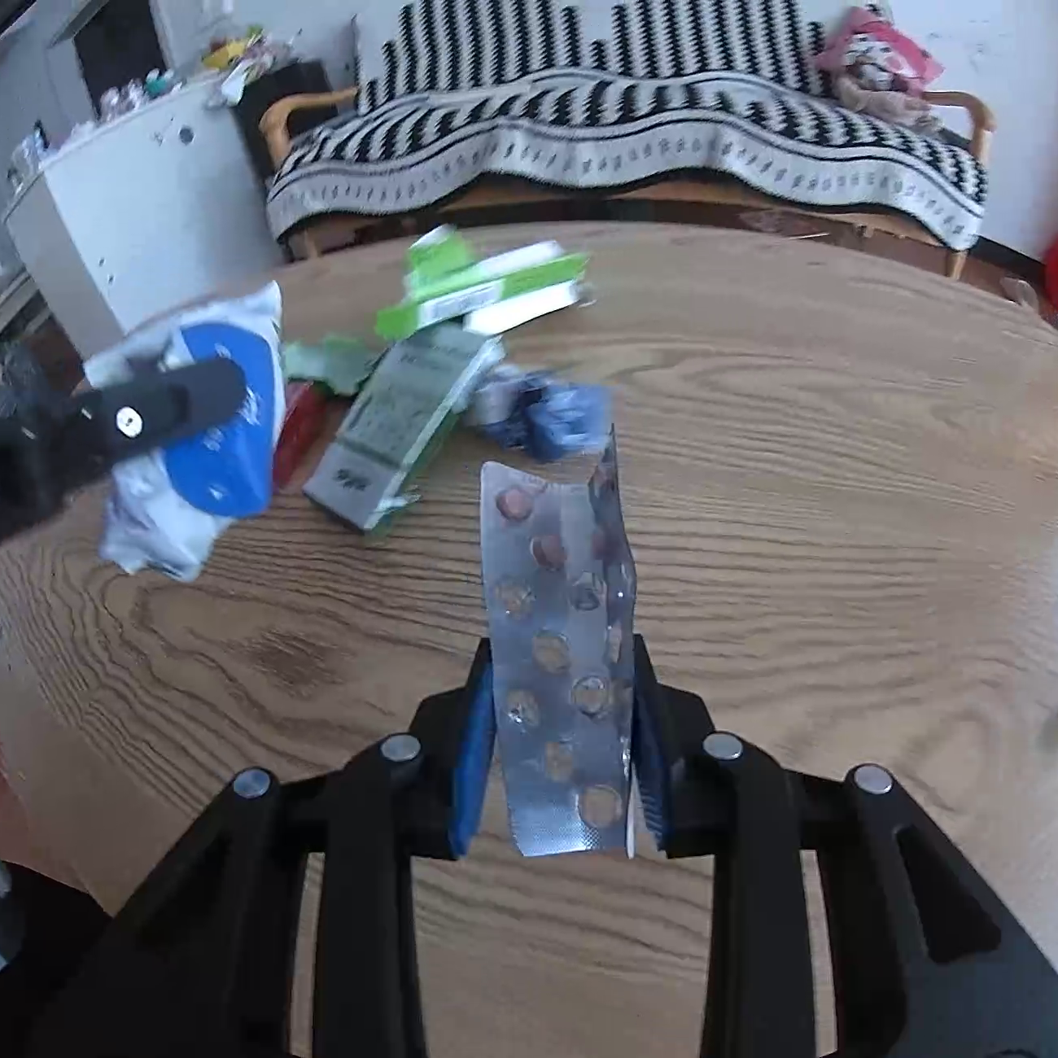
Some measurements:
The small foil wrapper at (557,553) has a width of 2.9 cm.
